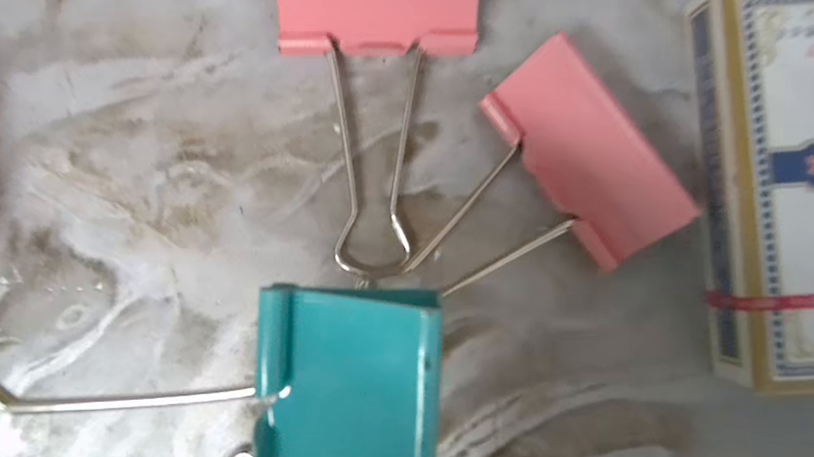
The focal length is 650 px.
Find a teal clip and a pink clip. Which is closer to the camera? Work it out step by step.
Teal clip: pixel (347, 375), depth ≈ 8.5 cm
Pink clip: pixel (605, 178), depth ≈ 15.3 cm
Compare the depths: 8.5 < 15.3
Closer to the camera: teal clip
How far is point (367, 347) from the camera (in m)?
0.084
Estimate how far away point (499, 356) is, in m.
0.165
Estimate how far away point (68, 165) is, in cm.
17.7
